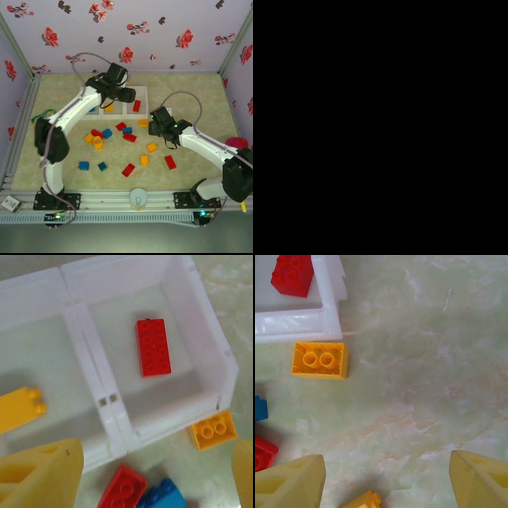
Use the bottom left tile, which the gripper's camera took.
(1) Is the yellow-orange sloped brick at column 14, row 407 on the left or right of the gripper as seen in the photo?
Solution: For the yellow-orange sloped brick at column 14, row 407, it's left.
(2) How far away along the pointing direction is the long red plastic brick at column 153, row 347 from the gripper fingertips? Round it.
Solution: 17 centimetres more.
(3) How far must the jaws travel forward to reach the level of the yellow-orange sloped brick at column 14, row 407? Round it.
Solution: Around 10 centimetres to go.
